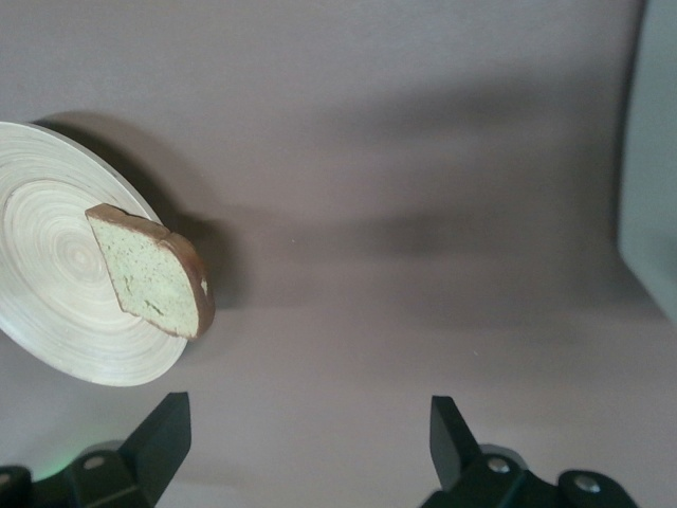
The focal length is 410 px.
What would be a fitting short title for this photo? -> Bread Slice on a Round Plate
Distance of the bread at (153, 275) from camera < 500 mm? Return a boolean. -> true
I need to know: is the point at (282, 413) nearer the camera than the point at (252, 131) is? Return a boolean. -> false
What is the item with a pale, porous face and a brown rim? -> A slice of bread
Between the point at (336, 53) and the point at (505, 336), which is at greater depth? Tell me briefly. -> Probably the point at (505, 336).
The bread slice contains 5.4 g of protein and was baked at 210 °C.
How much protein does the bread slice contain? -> The bread slice contains 5.4 g of protein.
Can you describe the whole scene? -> A slice of bread rests near the edge of a pale round plate with a swirling ring pattern, on a plain grey surface. Two black gripper fingers reach in from the bottom, and part of a pale blue-green object shows at the right edge. Soft shadows fall across the surface.
